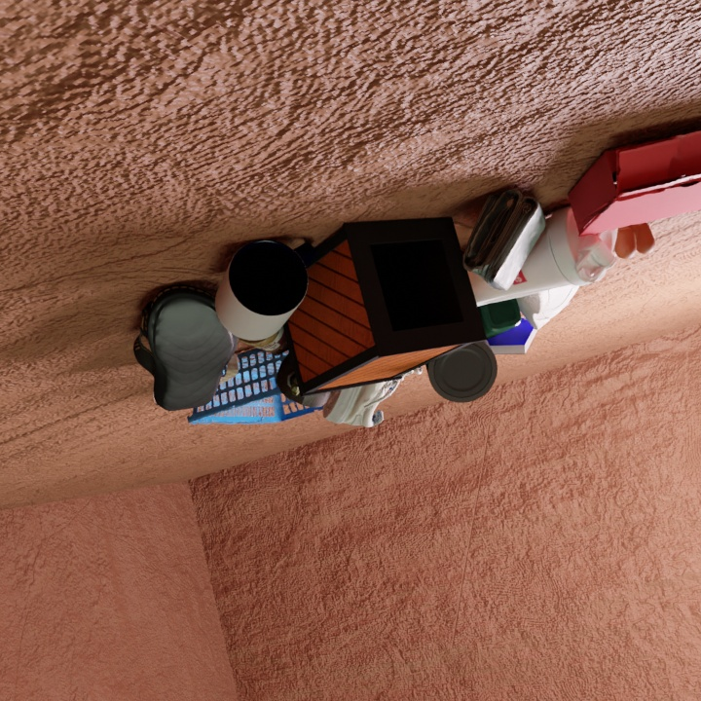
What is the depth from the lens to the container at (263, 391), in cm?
151.5
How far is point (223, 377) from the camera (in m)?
1.220
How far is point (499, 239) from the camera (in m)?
0.944
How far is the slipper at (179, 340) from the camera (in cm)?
105.7
